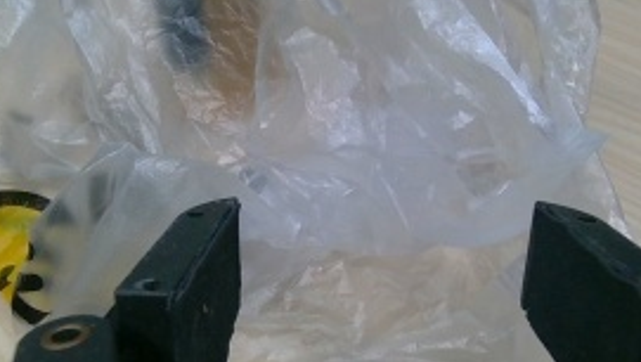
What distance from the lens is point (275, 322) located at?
0.637ft

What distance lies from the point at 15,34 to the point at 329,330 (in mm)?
168

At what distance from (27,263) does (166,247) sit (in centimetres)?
10.6

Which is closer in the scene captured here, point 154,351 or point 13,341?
point 154,351

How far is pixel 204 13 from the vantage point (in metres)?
0.211

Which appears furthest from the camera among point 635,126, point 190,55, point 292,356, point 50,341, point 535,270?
point 635,126

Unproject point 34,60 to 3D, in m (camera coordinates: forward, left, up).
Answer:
(0.207, 0.113, 0.048)

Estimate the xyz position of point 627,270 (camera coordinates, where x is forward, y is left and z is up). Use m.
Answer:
(0.074, -0.045, -0.013)

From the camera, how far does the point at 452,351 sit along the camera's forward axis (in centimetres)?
18.5

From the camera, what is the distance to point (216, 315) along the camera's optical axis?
8.4 cm

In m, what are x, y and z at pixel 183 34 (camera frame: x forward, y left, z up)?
(0.213, 0.056, 0.060)

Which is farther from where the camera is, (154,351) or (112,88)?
(112,88)

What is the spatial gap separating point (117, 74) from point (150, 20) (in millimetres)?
26

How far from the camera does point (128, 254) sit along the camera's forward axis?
0.159 meters

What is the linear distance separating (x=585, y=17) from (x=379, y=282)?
0.118 m

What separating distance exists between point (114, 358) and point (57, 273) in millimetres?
115

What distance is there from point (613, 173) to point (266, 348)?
0.631 ft

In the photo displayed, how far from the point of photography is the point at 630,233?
231 mm

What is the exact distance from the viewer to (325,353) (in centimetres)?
18.9

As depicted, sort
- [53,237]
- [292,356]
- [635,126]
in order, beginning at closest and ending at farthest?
[53,237]
[292,356]
[635,126]

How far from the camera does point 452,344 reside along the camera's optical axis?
184 millimetres

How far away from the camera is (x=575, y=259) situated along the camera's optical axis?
0.275 feet

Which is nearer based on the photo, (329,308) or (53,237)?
(53,237)
